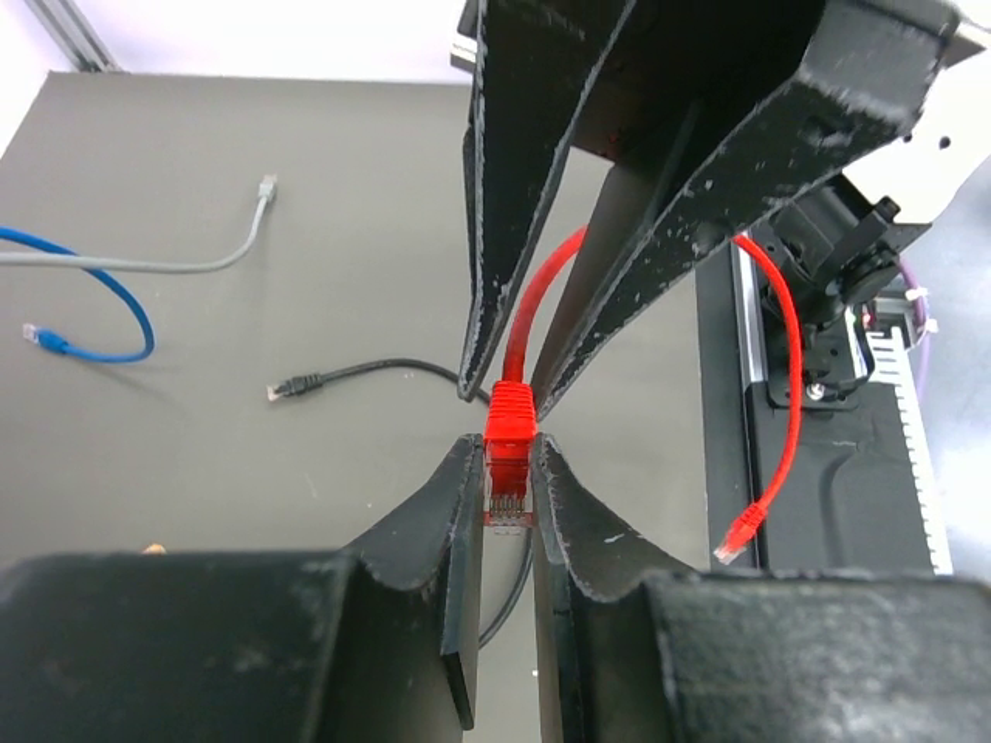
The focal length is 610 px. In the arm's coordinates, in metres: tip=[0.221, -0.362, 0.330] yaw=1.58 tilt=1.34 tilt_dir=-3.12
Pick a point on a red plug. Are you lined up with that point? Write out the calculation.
Red plug: at (510, 426)
Where the gripper would land if lowered vertically: (507, 450)
Error right in the picture ≈ 0.001 m
Error up in the picture ≈ 0.006 m
Picture right, in the arm's axes = (cos(yaw), sin(yaw)) = (cos(1.58), sin(1.58)) = (-0.009, 1.000)
Picture up, in the arm's axes = (-sin(yaw), cos(yaw)) = (-1.000, -0.009)
Move = error right × picture right + error up × picture up = 0.001 × (-0.009, 1.000) + 0.006 × (-1.000, -0.009) = (-0.006, 0.001) m
New position = tip + move = (0.221, -0.362) + (-0.006, 0.001) = (0.215, -0.361) m
Length of the move = √((-0.006)² + 0.001²) = 0.006 m
Lined up (within 0.02 m)? 0.006 < 0.02, so yes
